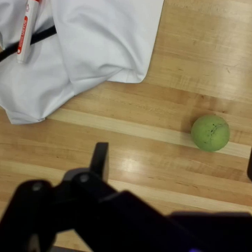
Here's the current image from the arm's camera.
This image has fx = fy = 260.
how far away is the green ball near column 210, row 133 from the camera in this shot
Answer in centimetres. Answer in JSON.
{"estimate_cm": 42.6}
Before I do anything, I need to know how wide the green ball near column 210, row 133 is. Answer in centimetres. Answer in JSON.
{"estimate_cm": 6.5}
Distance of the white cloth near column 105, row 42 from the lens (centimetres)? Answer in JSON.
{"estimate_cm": 40.8}
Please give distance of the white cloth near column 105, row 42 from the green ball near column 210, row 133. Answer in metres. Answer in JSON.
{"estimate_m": 0.226}
